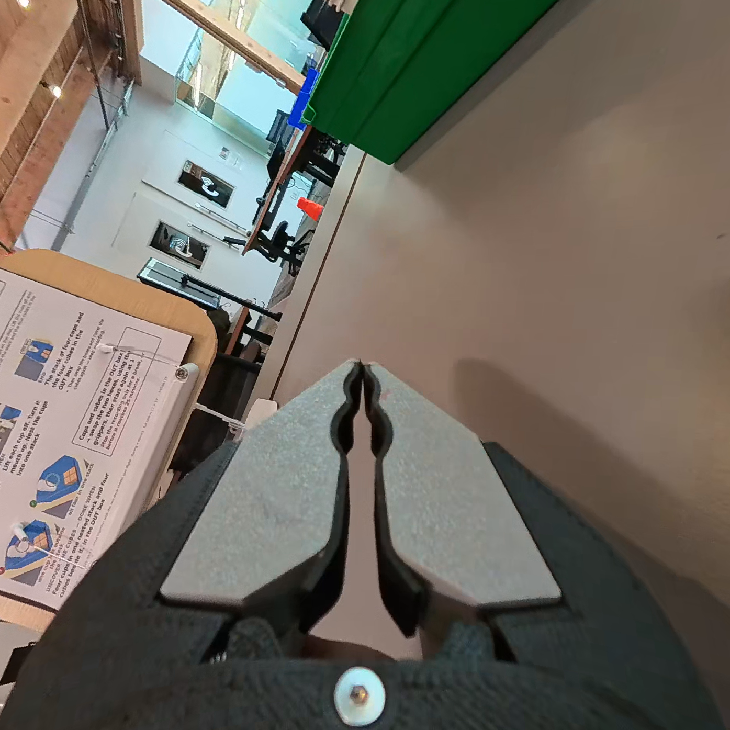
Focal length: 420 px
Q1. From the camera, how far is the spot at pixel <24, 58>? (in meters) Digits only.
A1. 4.517

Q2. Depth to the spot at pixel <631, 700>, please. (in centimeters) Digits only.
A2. 4.9

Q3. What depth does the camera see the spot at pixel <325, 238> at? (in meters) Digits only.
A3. 0.666

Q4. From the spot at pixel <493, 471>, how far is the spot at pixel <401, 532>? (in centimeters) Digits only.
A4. 2.6

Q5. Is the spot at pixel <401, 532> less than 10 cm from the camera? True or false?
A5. true

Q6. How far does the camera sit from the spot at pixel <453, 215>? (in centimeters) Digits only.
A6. 28.7

